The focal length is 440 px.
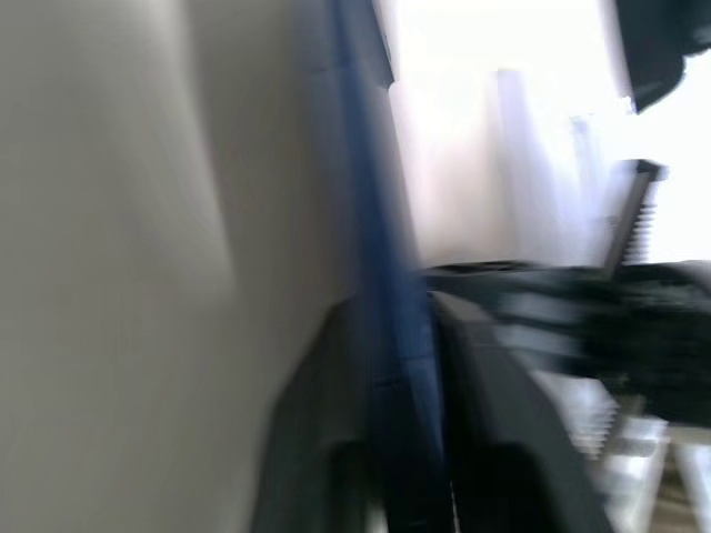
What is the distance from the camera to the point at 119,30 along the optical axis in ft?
0.281

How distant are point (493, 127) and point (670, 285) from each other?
0.105 m

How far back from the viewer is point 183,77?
0.095 meters

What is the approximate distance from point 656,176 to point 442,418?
0.443ft

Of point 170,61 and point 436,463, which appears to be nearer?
point 436,463

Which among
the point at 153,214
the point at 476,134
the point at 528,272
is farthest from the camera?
the point at 476,134

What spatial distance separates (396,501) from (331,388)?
0.018 m

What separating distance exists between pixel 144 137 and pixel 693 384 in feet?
0.554

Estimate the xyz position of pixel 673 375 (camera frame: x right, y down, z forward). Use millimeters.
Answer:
(102, 35, 140)

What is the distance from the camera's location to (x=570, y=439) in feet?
0.199

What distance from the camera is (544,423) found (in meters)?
0.061

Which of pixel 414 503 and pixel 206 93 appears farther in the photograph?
pixel 206 93

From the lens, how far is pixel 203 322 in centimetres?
8.8

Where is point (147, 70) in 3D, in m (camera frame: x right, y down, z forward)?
(-0.043, -0.041, 0.090)

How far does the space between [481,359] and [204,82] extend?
0.084m

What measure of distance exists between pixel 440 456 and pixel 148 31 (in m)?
0.099

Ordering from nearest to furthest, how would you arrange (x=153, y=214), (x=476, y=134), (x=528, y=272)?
(x=153, y=214) < (x=528, y=272) < (x=476, y=134)

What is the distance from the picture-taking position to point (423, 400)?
6.4cm

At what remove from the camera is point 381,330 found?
6.9 cm

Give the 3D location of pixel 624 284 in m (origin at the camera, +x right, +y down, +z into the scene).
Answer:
(0.091, 0.006, 0.149)

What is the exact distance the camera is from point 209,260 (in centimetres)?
9.2

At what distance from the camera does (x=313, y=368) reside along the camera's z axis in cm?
7.0
